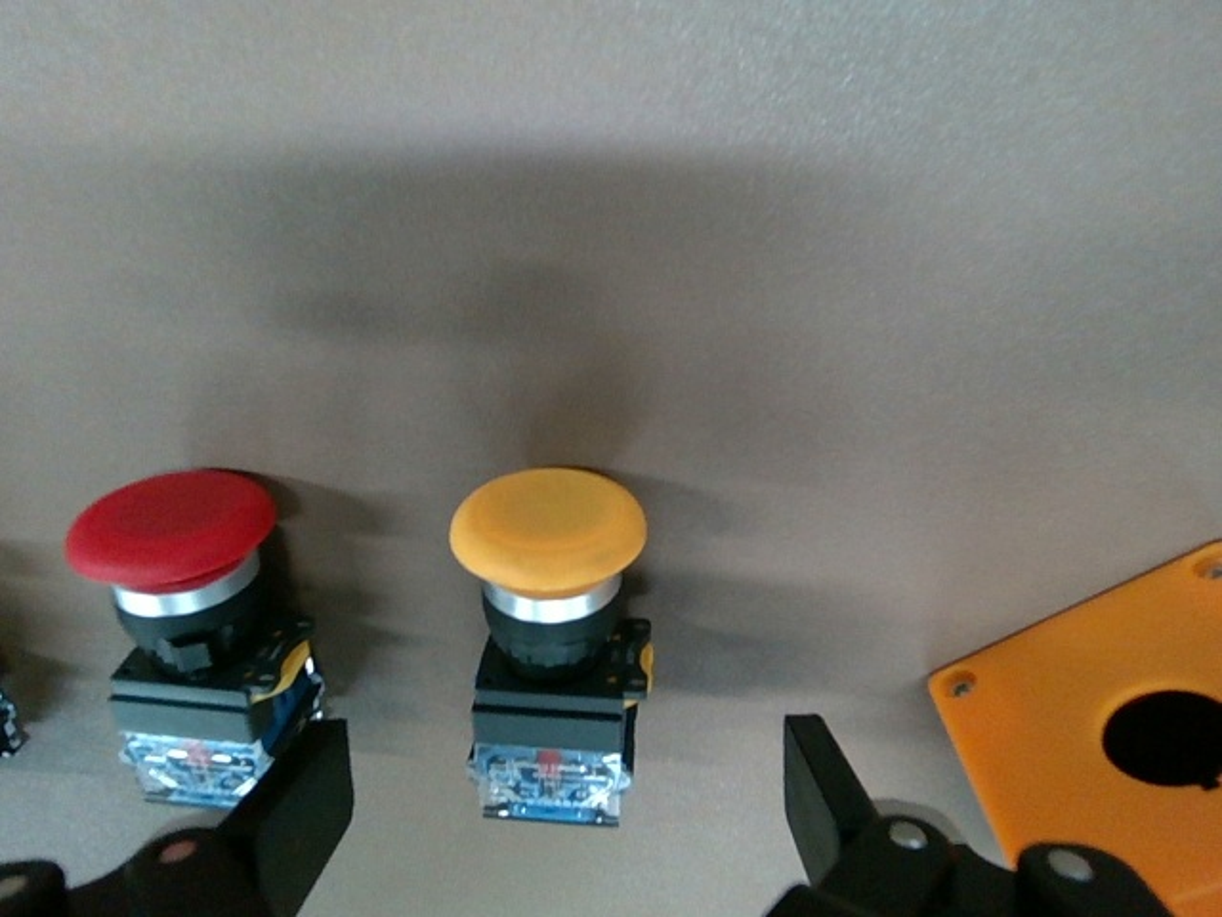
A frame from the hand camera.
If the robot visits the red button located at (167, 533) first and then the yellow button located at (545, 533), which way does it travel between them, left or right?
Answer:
right
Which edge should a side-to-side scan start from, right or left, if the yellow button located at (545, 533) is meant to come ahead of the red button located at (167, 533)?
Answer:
right
